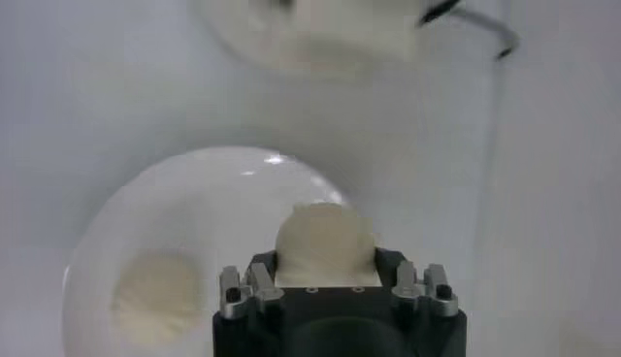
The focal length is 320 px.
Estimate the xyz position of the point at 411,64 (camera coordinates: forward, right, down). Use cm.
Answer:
(42.1, 13.1, -15.8)

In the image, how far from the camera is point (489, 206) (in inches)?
17.83

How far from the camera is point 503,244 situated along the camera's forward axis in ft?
1.51

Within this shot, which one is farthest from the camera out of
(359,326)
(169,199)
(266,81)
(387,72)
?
(387,72)

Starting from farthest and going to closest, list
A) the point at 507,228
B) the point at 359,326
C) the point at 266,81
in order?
1. the point at 507,228
2. the point at 266,81
3. the point at 359,326

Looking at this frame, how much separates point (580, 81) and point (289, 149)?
0.50 meters

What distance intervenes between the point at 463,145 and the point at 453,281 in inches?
7.44

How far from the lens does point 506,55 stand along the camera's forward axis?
0.47 m

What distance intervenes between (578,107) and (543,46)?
11.6cm

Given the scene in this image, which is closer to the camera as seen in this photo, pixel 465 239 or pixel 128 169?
pixel 128 169

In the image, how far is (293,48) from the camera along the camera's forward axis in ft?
1.22

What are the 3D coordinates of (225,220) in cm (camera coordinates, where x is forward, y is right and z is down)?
(34.3, -9.4, 3.9)

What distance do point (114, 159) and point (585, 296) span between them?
2.286 feet

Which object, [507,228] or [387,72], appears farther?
[507,228]

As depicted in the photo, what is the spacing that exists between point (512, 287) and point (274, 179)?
384 mm

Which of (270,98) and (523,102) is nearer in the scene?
(270,98)

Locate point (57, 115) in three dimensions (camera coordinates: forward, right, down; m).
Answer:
(0.303, -0.245, -0.066)

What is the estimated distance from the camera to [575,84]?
507 mm

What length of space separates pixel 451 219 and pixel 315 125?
0.746 feet

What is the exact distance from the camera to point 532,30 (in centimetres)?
48.2

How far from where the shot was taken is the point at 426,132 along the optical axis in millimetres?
425

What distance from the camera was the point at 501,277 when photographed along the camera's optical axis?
456mm

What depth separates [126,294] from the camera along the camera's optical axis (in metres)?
0.31
